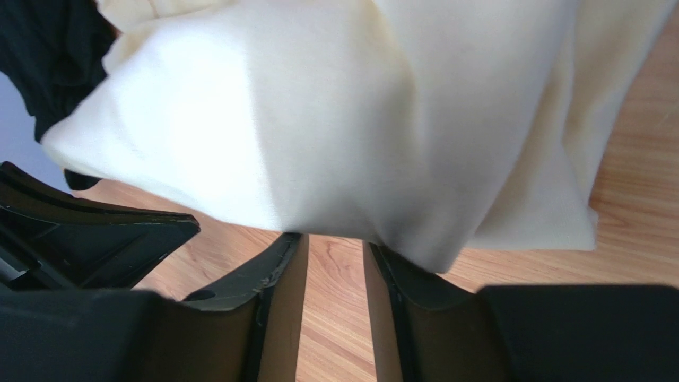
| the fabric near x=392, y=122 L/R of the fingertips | Right. |
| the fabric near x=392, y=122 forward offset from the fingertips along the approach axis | 11 millimetres. |
